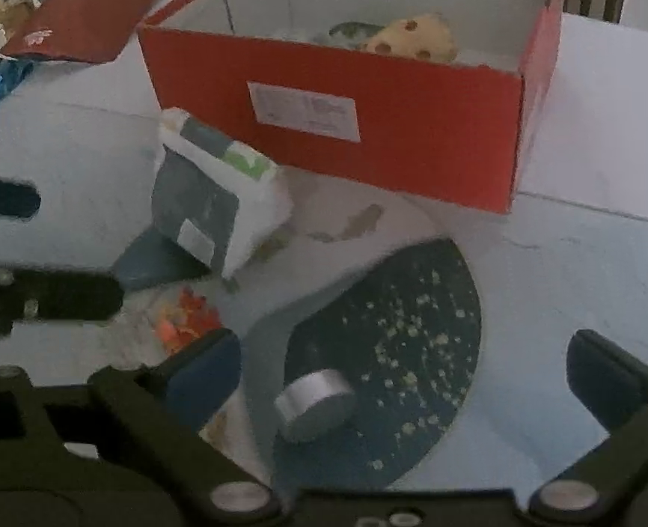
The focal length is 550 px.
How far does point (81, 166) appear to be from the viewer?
0.45 metres

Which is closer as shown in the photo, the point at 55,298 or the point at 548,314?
the point at 55,298

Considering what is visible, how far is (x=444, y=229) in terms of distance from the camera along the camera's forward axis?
13.58 inches

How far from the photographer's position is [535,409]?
0.26 meters

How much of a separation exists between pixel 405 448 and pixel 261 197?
15.0cm

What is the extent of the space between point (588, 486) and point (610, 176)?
35.1 centimetres

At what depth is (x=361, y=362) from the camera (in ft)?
0.96

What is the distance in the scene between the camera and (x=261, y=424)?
27.9cm

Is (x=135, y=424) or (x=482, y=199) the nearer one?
(x=135, y=424)

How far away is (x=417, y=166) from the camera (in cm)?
34.6

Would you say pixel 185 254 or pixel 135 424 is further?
pixel 185 254

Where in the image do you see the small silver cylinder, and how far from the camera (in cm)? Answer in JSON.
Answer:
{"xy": [316, 404], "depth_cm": 24.3}

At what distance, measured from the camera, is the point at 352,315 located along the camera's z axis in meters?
0.32

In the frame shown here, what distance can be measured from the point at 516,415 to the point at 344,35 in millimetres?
386

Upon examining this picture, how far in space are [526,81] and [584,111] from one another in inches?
6.30

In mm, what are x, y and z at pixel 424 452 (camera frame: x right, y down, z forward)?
(46, 92, 256)

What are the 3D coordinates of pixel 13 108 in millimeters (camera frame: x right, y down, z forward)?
(-362, -163, 551)

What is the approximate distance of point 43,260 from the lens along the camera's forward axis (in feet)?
1.25
